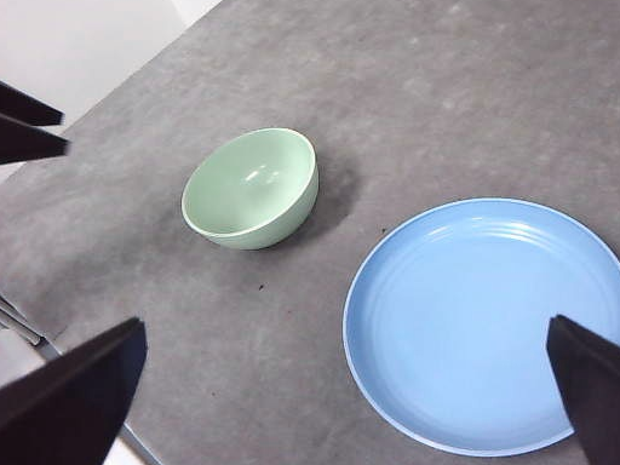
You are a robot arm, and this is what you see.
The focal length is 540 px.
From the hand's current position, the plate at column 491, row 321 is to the right.
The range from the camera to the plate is 40 centimetres.
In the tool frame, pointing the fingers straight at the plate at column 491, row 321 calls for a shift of 11 centimetres to the right and 15 centimetres down.
